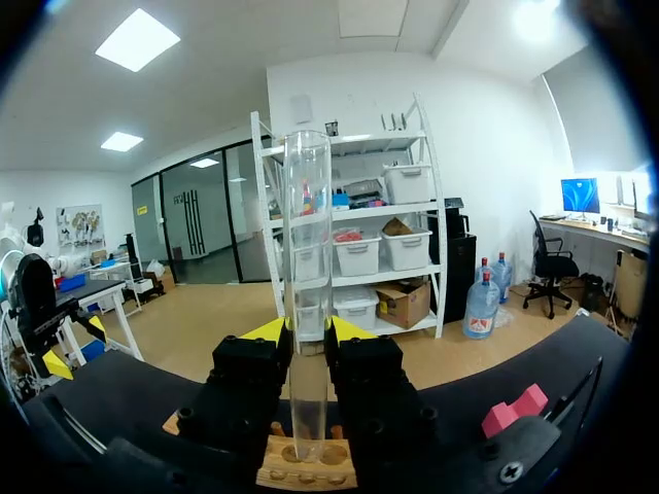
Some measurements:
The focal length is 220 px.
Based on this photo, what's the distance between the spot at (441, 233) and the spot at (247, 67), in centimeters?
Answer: 235.1 cm
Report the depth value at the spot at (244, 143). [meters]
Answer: 3.142 m
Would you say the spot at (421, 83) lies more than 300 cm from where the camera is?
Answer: No
